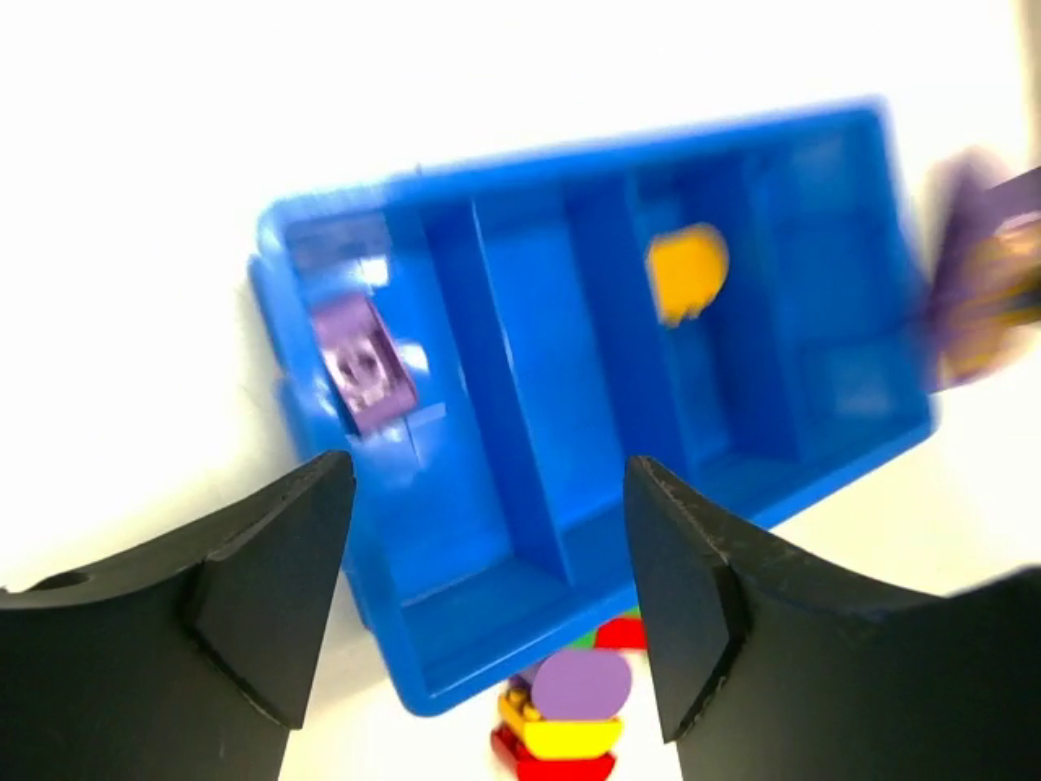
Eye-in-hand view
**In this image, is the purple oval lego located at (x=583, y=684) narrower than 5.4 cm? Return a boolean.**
True

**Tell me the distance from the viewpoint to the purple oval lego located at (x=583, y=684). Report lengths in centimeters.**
33.4 cm

